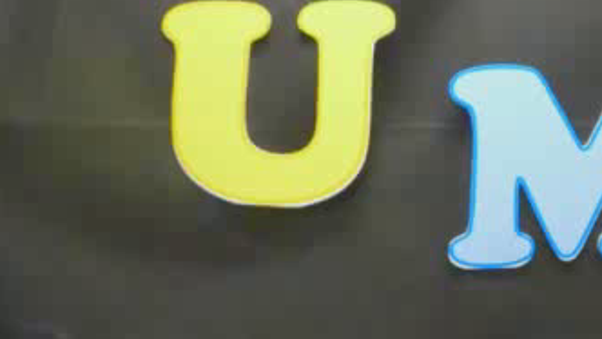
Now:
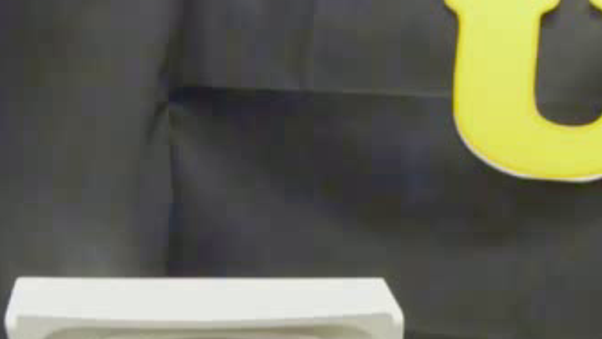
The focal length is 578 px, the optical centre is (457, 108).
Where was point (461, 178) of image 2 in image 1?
[200, 204]
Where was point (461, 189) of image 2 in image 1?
[201, 214]
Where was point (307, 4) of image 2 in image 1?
[48, 36]
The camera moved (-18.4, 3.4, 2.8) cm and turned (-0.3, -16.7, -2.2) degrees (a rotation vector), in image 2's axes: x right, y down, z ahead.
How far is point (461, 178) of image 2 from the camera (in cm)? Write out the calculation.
Match in image 1: (200, 204)
Lens distortion: too large to triangulate
Depth ~ 88.2 cm
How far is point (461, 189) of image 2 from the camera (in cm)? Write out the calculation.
Match in image 1: (201, 214)
Lens distortion: too large to triangulate
Depth ~ 88.0 cm
